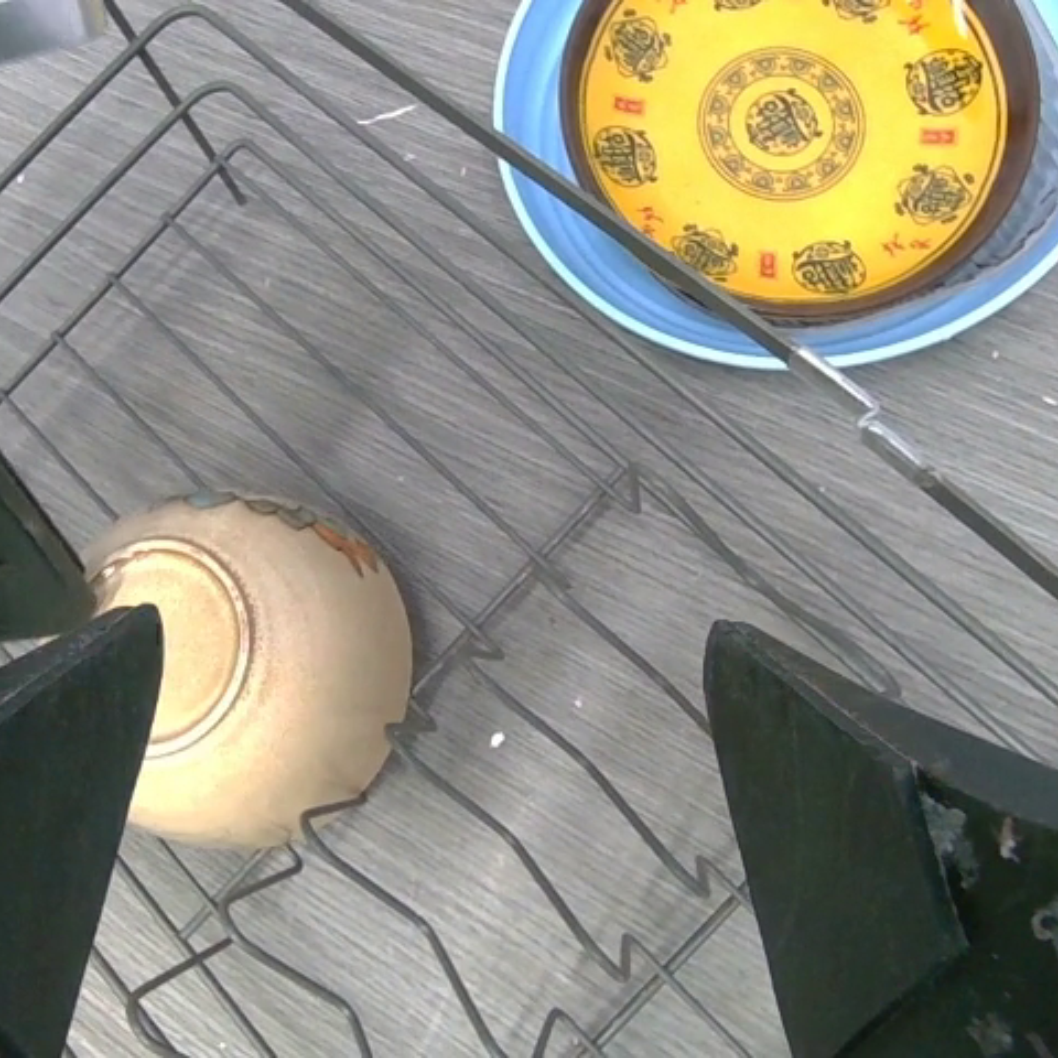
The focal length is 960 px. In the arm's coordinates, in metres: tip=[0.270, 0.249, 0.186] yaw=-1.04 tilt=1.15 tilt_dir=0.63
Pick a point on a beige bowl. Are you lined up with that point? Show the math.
Beige bowl: at (285, 684)
Going straight down, the gripper lands at: (549, 715)
Offset right in the image ~ -0.060 m
Offset up in the image ~ 0.004 m
Image right, in the arm's axes = (cos(yaw), sin(yaw)) = (cos(-1.04), sin(-1.04)) = (0.506, -0.862)
Image up, in the arm's axes = (-sin(yaw), cos(yaw)) = (0.862, 0.506)
Move = offset right * image right + offset up * image up = -0.060 * (0.506, -0.862) + 0.004 * (0.862, 0.506) = (-0.027, 0.054) m
New position = tip + move = (0.270, 0.249) + (-0.027, 0.054) = (0.243, 0.303) m
Distance to move = sqrt((-0.027)**2 + 0.054**2) = 0.060 m
Lined up (within 0.02 m)? 0.060 >= 0.02, so no
